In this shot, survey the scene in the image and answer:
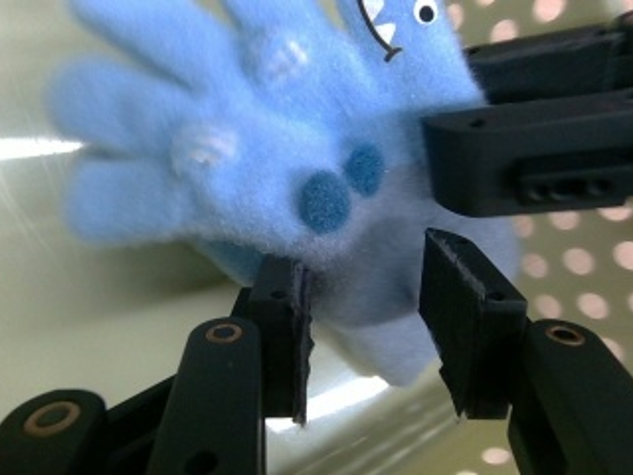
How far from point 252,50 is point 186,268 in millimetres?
78

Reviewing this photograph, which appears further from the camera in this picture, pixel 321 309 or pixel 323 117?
pixel 321 309

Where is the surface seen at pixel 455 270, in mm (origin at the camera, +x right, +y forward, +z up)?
(26, 80, -6)

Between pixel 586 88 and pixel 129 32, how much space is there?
97 millimetres

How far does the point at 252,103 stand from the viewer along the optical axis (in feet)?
0.269

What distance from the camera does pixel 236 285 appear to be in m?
0.141

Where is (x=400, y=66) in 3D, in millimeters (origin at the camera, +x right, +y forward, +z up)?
(17, 86, 34)

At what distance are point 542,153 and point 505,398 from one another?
0.140ft

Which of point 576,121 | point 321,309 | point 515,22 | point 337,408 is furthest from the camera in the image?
point 337,408

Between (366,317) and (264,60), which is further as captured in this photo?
(366,317)

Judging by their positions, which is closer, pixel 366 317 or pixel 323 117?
pixel 323 117

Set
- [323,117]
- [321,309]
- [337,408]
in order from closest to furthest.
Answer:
1. [323,117]
2. [321,309]
3. [337,408]

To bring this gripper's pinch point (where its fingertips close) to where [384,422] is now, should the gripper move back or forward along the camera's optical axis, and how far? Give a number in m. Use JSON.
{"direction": "forward", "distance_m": 0.043}

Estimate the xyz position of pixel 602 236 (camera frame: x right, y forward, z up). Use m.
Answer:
(0.086, 0.125, 0.000)

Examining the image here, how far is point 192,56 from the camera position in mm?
79

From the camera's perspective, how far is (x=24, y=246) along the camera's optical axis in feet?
0.394

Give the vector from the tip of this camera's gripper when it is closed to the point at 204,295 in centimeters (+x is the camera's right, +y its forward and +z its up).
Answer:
(-4.9, 2.5, -1.1)

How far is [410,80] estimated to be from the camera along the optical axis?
0.086m

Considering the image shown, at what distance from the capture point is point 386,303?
0.111 m

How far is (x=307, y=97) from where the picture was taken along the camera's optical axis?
8.4 cm

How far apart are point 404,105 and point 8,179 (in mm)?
109

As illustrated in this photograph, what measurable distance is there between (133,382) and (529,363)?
0.359ft

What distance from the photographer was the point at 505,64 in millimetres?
99

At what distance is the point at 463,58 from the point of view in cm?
8.9

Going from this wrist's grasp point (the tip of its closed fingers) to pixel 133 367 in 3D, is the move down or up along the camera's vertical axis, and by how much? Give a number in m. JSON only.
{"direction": "down", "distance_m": 0.031}

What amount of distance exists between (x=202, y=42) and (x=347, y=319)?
2.81 inches

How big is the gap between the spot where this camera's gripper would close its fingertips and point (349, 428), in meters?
0.071
